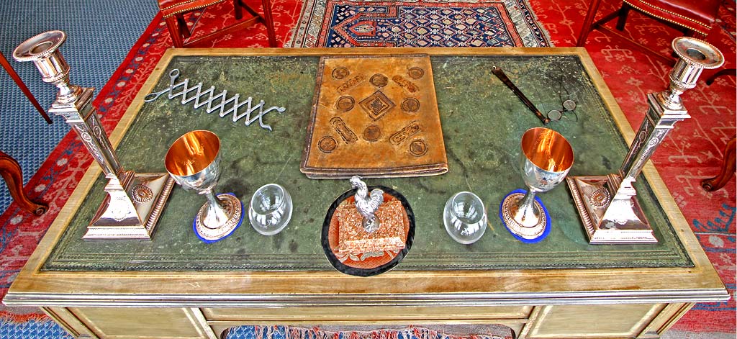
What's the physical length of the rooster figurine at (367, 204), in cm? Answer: roughly 8.5 cm
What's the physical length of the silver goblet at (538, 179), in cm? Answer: roughly 18.5 cm
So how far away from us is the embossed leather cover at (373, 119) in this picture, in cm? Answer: roughly 93.1 cm
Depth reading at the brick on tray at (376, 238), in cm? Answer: roughly 73.1 cm
